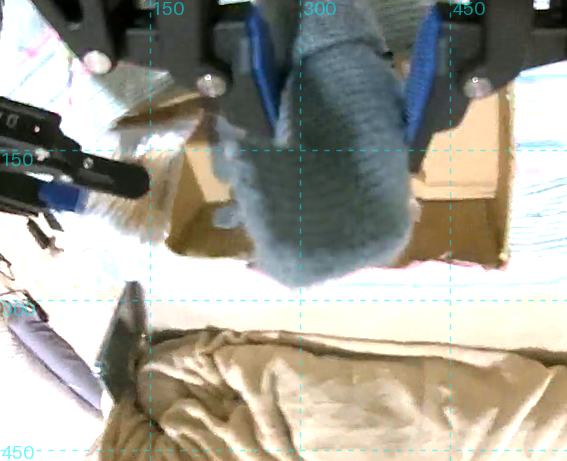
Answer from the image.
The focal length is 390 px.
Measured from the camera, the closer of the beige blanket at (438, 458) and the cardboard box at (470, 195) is the cardboard box.
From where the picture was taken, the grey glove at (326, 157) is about 102 mm away.
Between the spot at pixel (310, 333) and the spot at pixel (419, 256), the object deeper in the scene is the spot at pixel (310, 333).
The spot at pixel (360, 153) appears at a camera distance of 101 mm.
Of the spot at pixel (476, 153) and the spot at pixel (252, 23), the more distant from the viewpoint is the spot at pixel (476, 153).
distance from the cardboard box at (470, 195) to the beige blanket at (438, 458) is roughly 303 mm
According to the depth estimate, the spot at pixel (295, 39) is 106 mm from the camera.
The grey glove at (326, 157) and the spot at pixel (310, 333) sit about 416 mm from each other.
